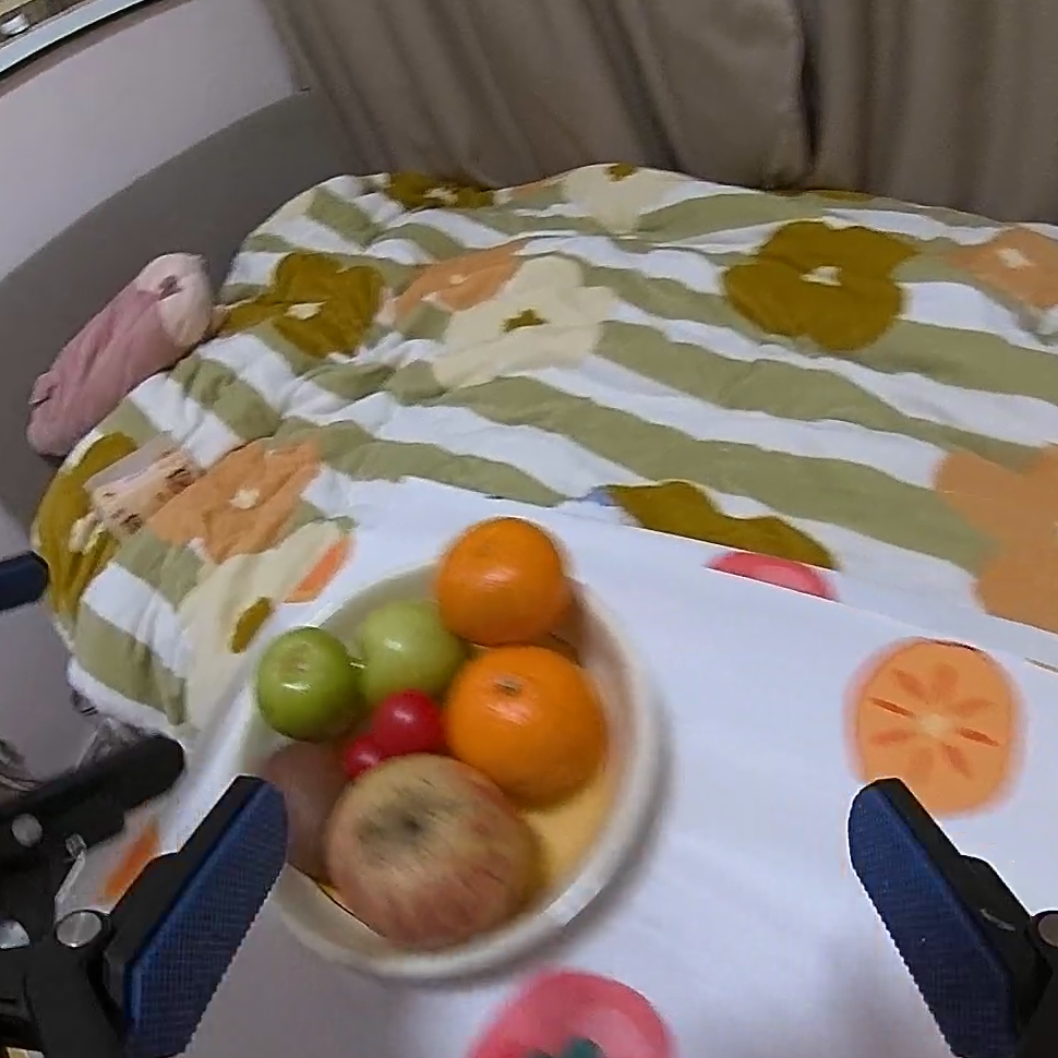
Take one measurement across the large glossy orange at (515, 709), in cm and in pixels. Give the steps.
True span ≈ 6.7 cm
Edges: (460, 670), (597, 769)
Apparent span = sqrt((597 - 460)^2 + (769 - 670)^2) = 169 px
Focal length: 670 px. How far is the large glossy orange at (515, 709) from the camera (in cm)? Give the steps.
Distance from the camera = focal length * true span / apparent span = 670 * 6.7 / 169 = 26.6 cm
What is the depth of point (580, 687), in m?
0.26
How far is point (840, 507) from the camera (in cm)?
55.4
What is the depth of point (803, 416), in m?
0.64
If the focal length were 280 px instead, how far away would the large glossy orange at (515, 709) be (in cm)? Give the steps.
Distance from the camera = focal length * true span / apparent span = 280 * 6.7 / 169 = 11.1 cm
